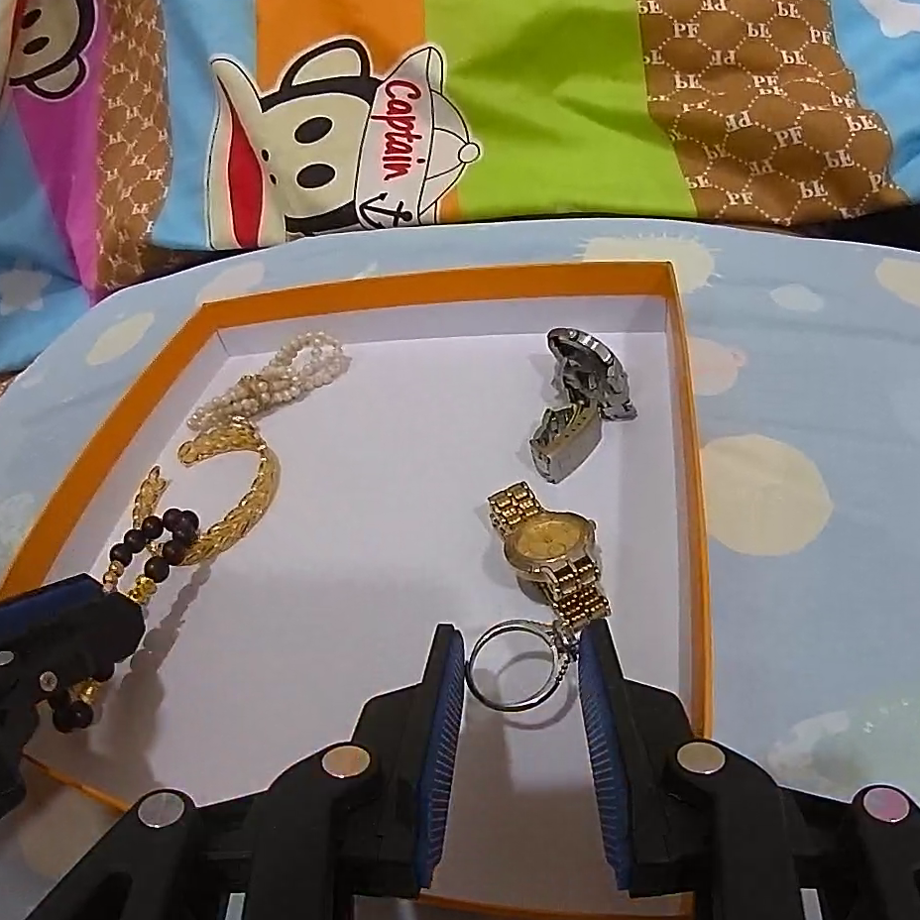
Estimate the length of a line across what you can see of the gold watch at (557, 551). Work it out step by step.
Physical size ~ 2.2 cm
Endpoints: (518, 573), (595, 530)
Size in pixels = sqrt((595 - 518)**2 + (573 - 530)**2) = 88 px
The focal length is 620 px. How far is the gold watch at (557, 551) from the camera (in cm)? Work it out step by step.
Distance from the camera = focal length * physical size / size in pixels = 620 * 2.2 / 88 = 15.5 cm
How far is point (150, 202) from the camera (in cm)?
40.5
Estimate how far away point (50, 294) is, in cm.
46.1
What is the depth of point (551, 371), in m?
0.219
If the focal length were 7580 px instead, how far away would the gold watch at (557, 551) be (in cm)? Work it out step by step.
Distance from the camera = focal length * physical size / size in pixels = 7580 * 2.2 / 88 = 189.5 cm
